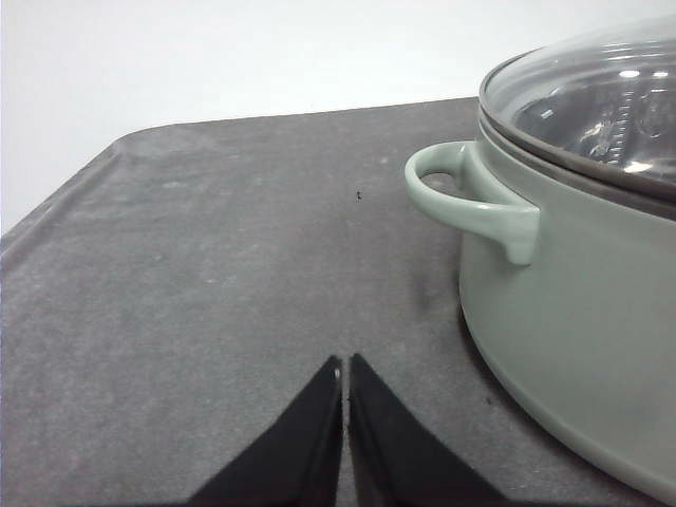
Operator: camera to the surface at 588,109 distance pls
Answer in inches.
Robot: 11.3 inches
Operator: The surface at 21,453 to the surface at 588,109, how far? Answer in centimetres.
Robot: 37.5 centimetres
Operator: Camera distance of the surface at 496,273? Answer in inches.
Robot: 8.4 inches
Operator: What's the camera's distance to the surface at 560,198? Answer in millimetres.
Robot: 163 millimetres
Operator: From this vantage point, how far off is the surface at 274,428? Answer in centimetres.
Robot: 8.9 centimetres
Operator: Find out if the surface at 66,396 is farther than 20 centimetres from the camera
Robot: Yes
